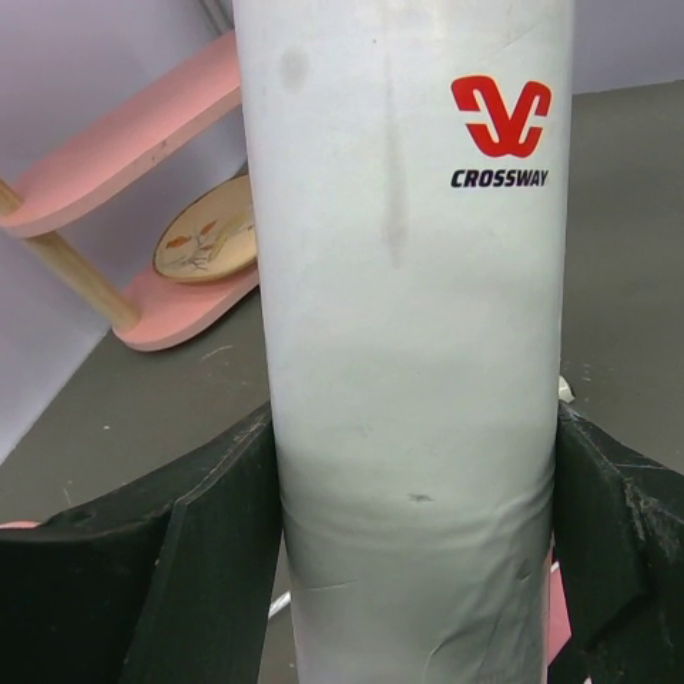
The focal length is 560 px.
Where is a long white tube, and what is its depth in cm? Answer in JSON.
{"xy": [409, 120], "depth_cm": 8.2}
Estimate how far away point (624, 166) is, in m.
0.57
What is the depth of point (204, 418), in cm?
53.9
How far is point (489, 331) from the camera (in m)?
0.09
